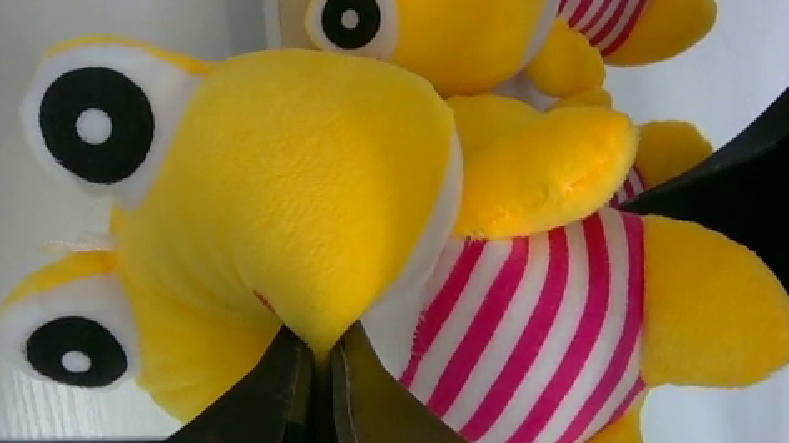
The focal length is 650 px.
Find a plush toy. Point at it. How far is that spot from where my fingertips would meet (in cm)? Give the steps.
Where the fingertips would meet: at (322, 331), depth ≈ 14.9 cm
Plush toy: at (297, 189), depth ≈ 11.9 cm
Ahead = object depth - fingertip depth = 11.9 - 14.9 = -3.0 cm
Right of the fingertips ≈ -0.5 cm
Down from the fingertips ≈ -3.0 cm
Straight-line distance = √(ahead² + right² + down²) = √((-3.0)² + (-0.5)² + (-3.0)²) = 4.3 cm
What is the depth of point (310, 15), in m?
0.261
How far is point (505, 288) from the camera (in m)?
0.157
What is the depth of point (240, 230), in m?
0.121
